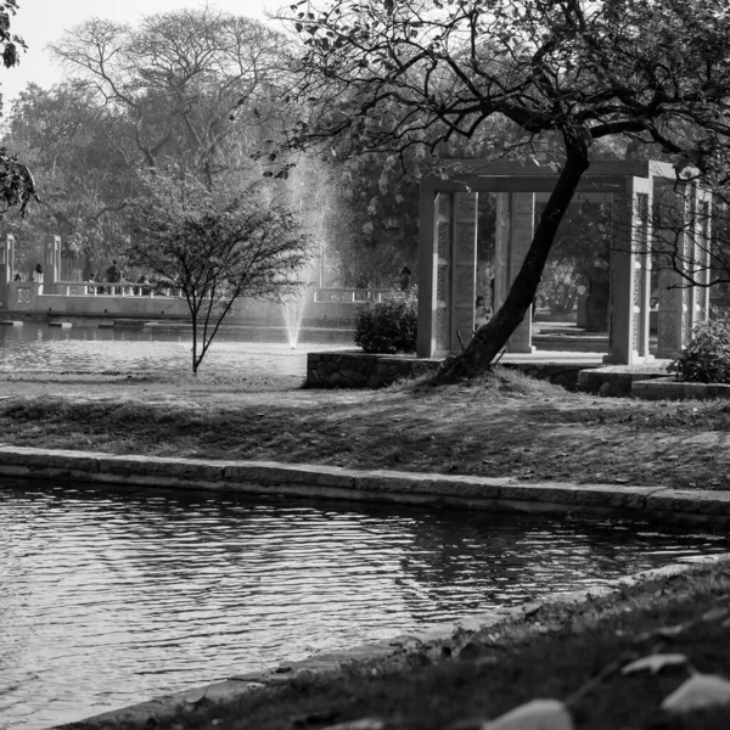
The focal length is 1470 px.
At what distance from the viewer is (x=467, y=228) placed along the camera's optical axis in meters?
21.9

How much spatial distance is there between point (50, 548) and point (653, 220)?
10.3 m

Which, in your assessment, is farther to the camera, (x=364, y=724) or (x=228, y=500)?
(x=228, y=500)

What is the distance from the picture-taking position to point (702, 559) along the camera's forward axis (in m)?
8.42

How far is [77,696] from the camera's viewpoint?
20.2 feet

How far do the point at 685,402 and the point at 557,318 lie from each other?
173 feet

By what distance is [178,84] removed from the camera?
73.6 meters

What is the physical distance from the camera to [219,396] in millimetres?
16281

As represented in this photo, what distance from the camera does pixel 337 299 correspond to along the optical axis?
53281 millimetres

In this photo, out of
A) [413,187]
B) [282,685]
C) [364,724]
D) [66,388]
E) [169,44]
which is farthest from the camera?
[169,44]

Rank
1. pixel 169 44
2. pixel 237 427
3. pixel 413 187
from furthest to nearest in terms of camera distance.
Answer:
pixel 169 44 → pixel 413 187 → pixel 237 427

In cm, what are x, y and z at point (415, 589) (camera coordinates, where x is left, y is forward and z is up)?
(-29, 834, -127)

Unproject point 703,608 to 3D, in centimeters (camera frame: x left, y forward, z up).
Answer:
(-126, 545, -91)

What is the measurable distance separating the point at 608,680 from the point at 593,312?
4127cm

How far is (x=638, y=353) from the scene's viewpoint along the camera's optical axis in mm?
22516

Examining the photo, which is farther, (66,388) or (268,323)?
(268,323)

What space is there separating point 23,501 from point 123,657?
5.11 meters

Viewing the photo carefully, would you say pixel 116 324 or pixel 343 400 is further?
pixel 116 324

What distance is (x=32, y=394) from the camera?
670 inches

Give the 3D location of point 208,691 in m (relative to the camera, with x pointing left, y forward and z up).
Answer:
(0.59, 5.58, -1.24)

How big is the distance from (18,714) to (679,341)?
61.7ft

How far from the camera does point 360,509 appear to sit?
1141 centimetres

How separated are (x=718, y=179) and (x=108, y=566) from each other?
30.9 feet
